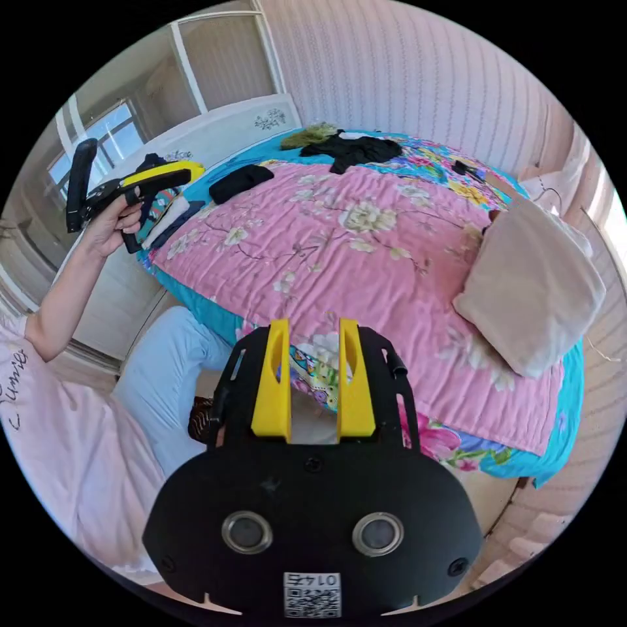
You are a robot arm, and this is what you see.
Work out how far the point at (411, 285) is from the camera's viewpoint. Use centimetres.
38.0 centimetres
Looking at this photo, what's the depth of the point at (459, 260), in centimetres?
39.7 centimetres
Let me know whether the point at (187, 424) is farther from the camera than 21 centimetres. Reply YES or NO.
YES
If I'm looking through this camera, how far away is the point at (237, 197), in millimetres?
715 millimetres
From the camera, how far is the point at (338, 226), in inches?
20.4 inches
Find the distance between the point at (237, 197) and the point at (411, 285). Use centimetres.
83.7 centimetres
